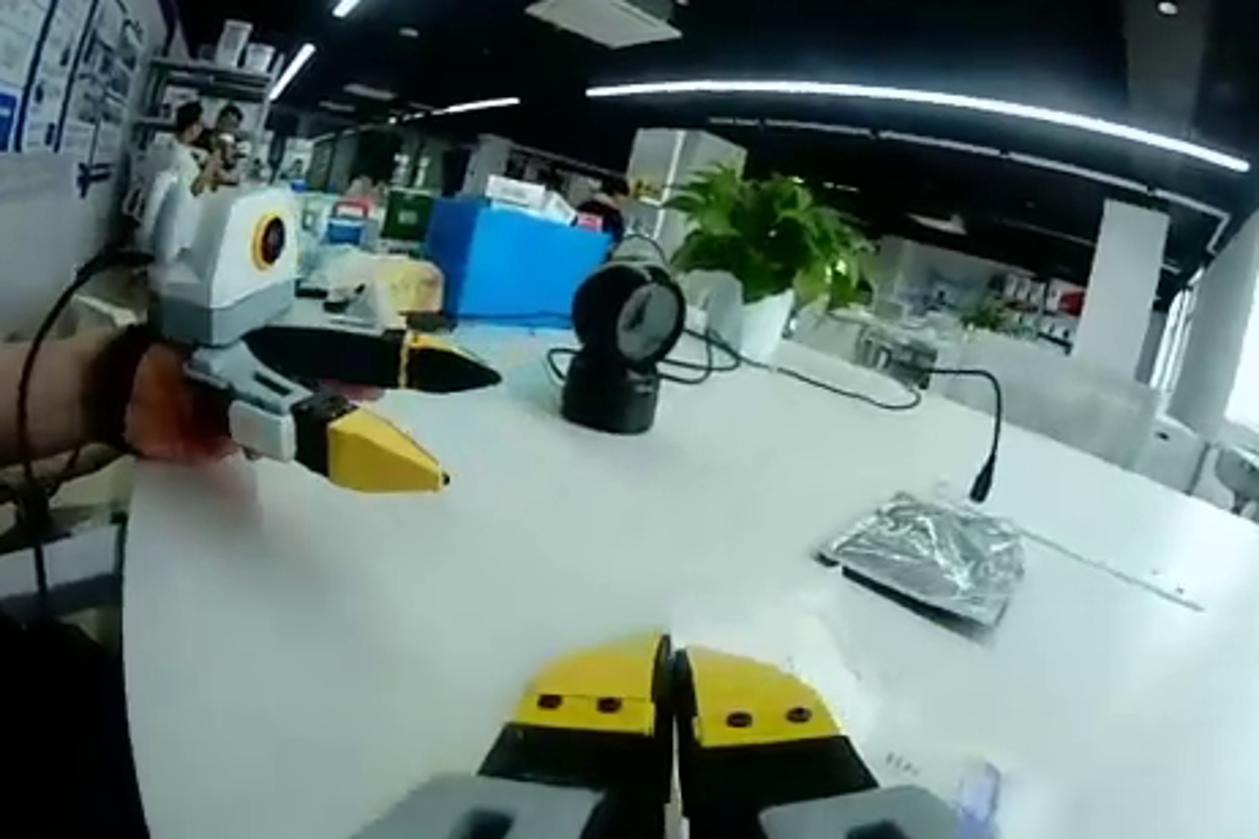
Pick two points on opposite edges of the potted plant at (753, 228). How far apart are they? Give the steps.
True span ≈ 25.3 cm
Edges: (716, 170), (800, 301)
Span in the image = √((800 - 716)² + (301 - 170)²) = 156 px
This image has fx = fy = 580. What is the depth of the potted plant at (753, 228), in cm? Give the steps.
Distance from the camera = focal length · true span / span in the image = 580 · 25.3 / 156 = 94.1 cm
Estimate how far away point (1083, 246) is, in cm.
440.6
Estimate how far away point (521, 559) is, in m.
0.255
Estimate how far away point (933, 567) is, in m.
0.319
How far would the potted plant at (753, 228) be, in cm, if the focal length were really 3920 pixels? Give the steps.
Distance from the camera = focal length · true span / span in the image = 3920 · 25.3 / 156 = 635.7 cm
